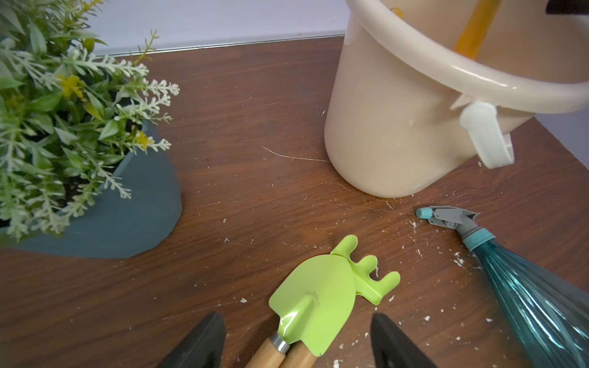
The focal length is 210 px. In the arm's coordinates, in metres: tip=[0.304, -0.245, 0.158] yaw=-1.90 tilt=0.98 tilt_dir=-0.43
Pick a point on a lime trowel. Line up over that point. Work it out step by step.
Lime trowel: at (311, 302)
Spot straight below the gripper: (274, 317)
Error right in the image ≈ 0.038 m
Error up in the image ≈ 0.013 m
Image right, in the arm's axes = (cos(yaw), sin(yaw)) = (cos(-1.90), sin(-1.90)) = (-0.323, -0.946)
Image up, in the arm's axes = (-sin(yaw), cos(yaw)) = (0.946, -0.323)
Move = error right × image right + error up × image up = 0.038 × (-0.323, -0.946) + 0.013 × (0.946, -0.323) = (0.000, -0.040) m
New position = tip + move = (0.304, -0.245) + (0.000, -0.040) = (0.304, -0.285) m
Length of the move = √(0.000² + (-0.040)²) = 0.040 m
Already lined up (within 0.02 m)? 0.040 ≥ 0.02, so no
